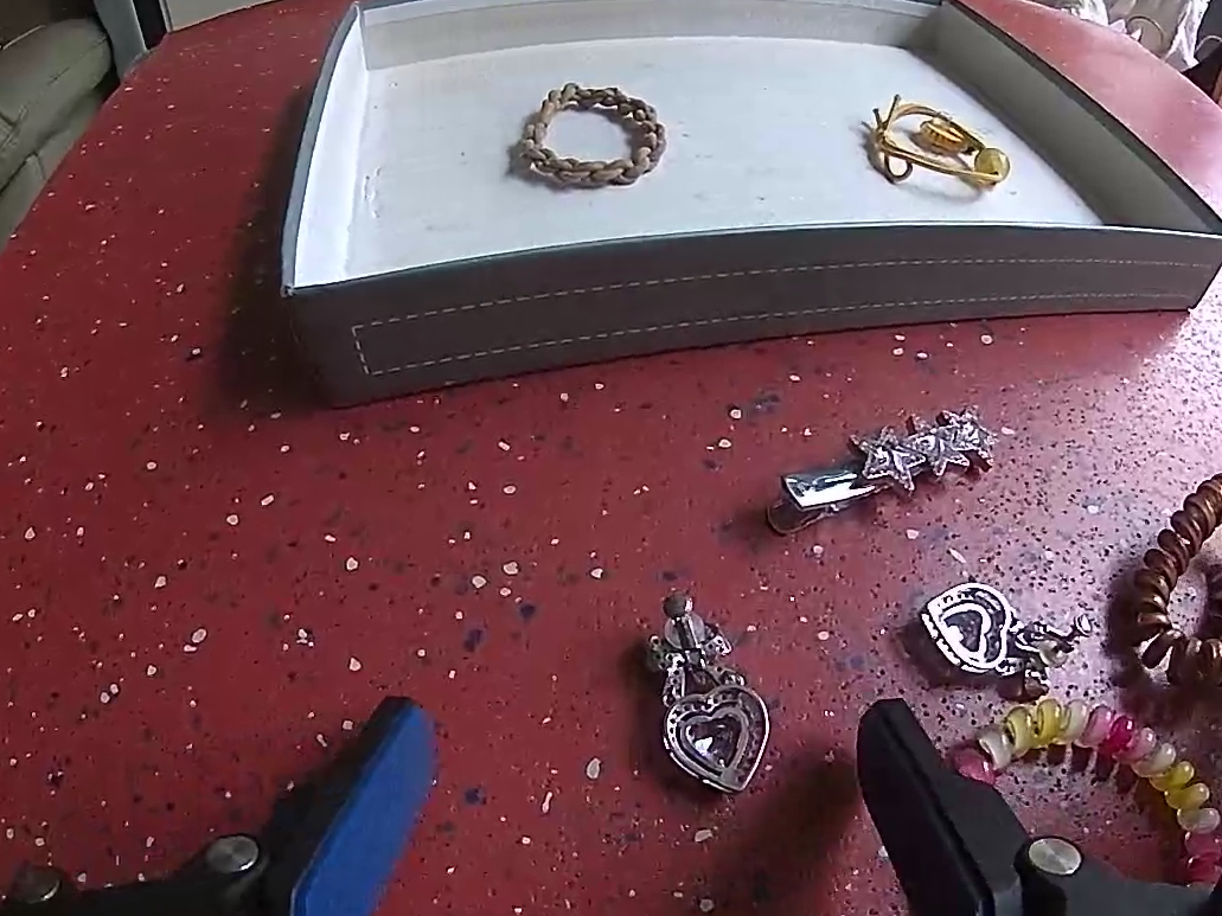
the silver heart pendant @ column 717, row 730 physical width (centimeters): 1.8
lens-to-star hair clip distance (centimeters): 15.6
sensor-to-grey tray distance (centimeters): 15.2
